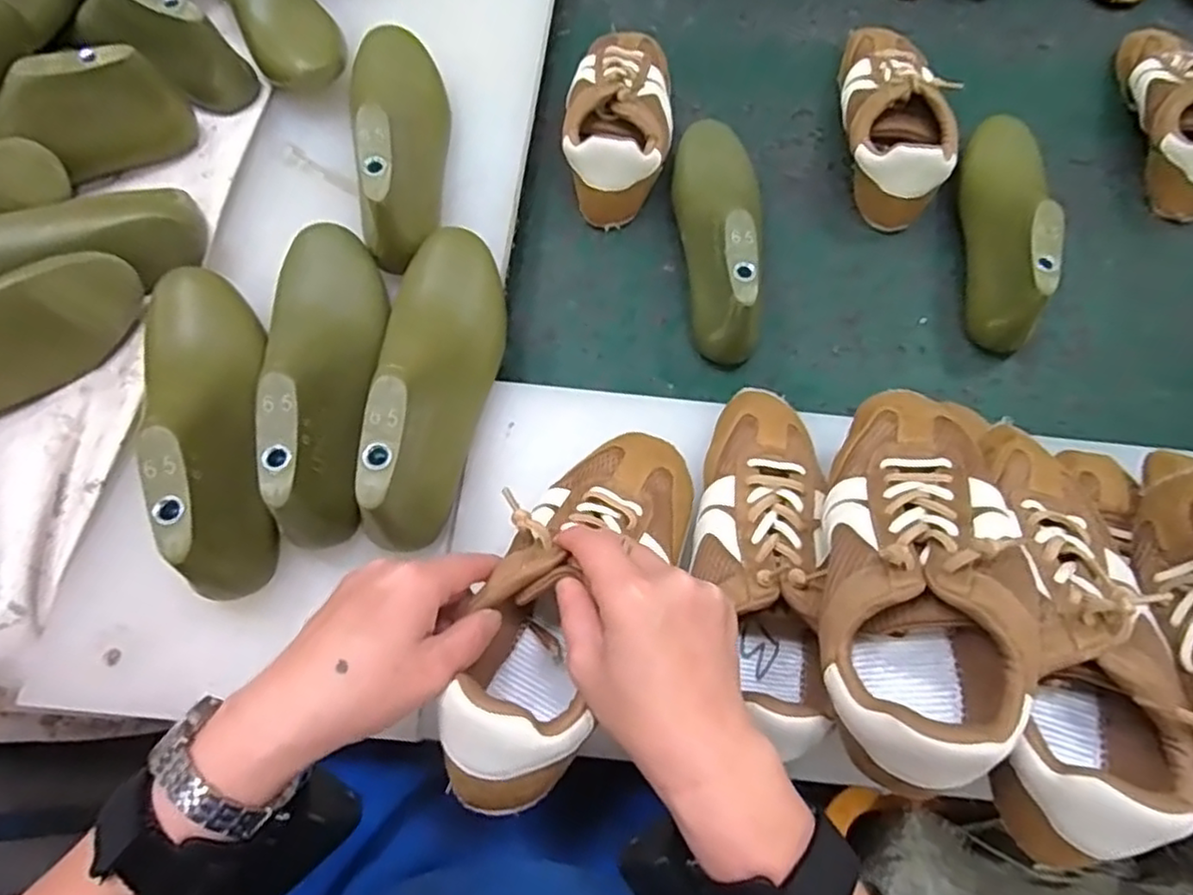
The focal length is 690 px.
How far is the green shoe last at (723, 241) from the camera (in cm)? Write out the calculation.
Opposite edges: (717, 120), (717, 364)
Physical span across the view: about 20.1 cm
Apparent span = 364 - 120 = 244 px
Distance = focal length * physical span / apparent span = 690 * 20.1 / 244 = 56.8 cm
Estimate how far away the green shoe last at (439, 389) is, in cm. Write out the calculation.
Opposite edges: (472, 233), (388, 550)
Physical span across the view: about 21.9 cm
Apparent span = sqrt((472 - 388)^2 + (550 - 233)^2) = 328 px
Distance = focal length * physical span / apparent span = 690 * 21.9 / 328 = 46.1 cm
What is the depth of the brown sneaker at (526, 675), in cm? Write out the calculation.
Opposite edges: (620, 434), (500, 814)
Physical span across the view: about 21.9 cm
Apparent span = sqrt((620 - 500)^2 + (814 - 434)^2) = 398 px
Distance = focal length * physical span / apparent span = 690 * 21.9 / 398 = 38.0 cm
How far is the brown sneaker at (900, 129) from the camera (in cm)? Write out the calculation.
Opposite edges: (891, 29), (891, 232)
Physical span across the view: about 18.7 cm
Apparent span = 232 - 29 = 203 px
Distance = focal length * physical span / apparent span = 690 * 18.7 / 203 = 63.6 cm
